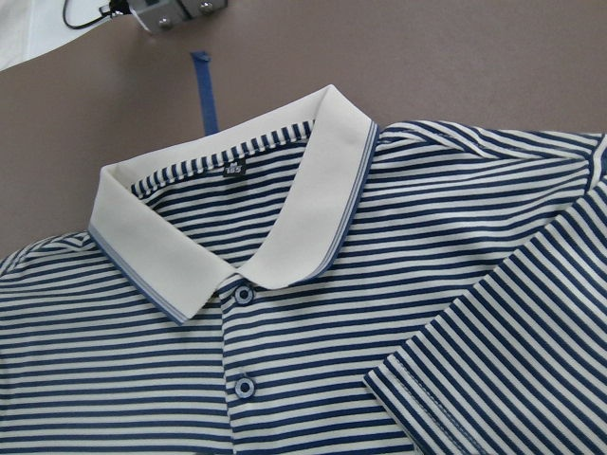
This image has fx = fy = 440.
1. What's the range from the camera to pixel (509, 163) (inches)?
approx. 9.4 in
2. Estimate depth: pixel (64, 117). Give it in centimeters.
approx. 32.9 cm
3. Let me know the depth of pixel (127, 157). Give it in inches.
approx. 12.0 in
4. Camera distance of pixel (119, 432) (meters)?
approx. 0.245 m
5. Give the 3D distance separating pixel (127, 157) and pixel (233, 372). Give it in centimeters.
approx. 16.7 cm
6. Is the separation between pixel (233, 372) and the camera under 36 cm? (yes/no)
yes
